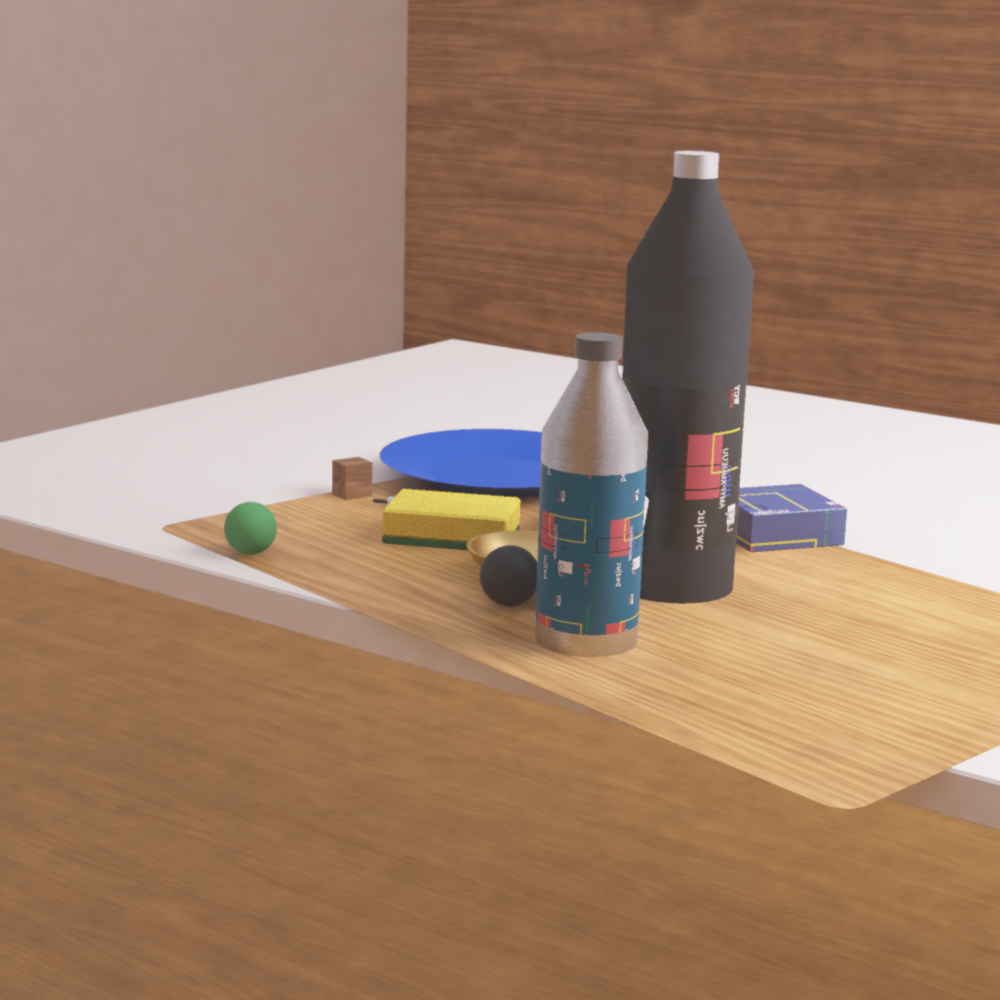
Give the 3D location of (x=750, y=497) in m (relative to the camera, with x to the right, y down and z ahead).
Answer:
(0.200, -0.002, 1.459)

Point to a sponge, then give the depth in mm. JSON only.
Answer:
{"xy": [446, 518], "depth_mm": 1400}

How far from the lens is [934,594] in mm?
1332

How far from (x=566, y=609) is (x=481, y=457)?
50.3 centimetres

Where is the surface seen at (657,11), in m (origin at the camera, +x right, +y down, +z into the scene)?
(0.407, -1.263, 4.729)

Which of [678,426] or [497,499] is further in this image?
[497,499]

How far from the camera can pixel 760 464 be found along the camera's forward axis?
1.690 metres

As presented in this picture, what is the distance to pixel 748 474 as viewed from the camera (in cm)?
165.4

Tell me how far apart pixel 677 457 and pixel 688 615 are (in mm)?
110

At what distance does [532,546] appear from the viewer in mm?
1378

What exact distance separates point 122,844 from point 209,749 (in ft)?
1.028

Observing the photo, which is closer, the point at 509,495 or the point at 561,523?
the point at 561,523

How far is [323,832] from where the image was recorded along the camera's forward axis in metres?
2.378

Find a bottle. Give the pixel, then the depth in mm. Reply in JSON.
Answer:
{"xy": [591, 510], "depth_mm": 1160}

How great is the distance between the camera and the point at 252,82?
4698 mm

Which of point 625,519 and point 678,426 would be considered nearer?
point 625,519

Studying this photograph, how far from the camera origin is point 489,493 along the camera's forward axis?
1.542m

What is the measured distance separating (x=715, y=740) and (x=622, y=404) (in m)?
0.229

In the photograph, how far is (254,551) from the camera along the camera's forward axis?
1.368 meters
